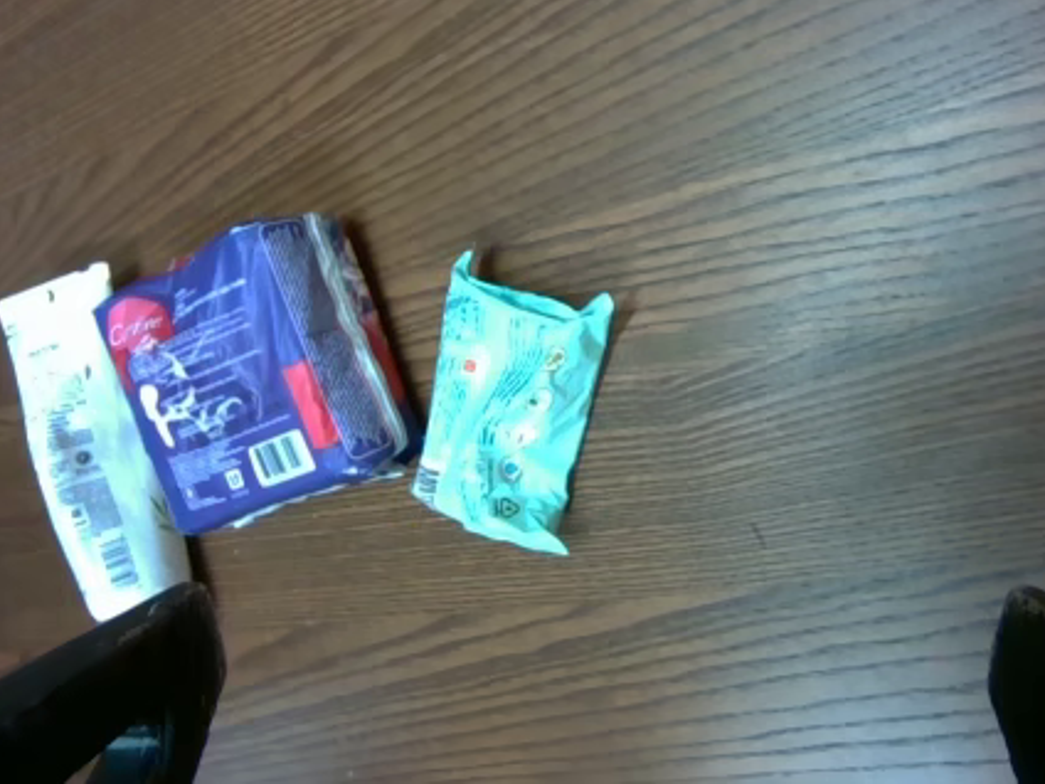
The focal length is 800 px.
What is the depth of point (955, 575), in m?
0.290
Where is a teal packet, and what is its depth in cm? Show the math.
Position in the image: (523, 343)
Edge pixels: (485, 533), (532, 293)
Apparent size = √((532 − 485)² + (533 − 293)²) = 245 px
Physical size ≈ 10.2 cm
Depth = focal length × physical size / apparent size = 800 × 10.2 / 245 = 33.3 cm
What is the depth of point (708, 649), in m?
0.332
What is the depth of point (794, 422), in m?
0.310
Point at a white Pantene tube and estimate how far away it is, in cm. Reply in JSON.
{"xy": [124, 548], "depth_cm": 41.8}
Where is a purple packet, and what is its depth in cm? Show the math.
Position in the image: (245, 336)
Edge pixels: (209, 245), (305, 493)
Apparent size = √((305 − 209)² + (493 − 245)²) = 266 px
Physical size ≈ 11.5 cm
Depth = focal length × physical size / apparent size = 800 × 11.5 / 266 = 34.6 cm
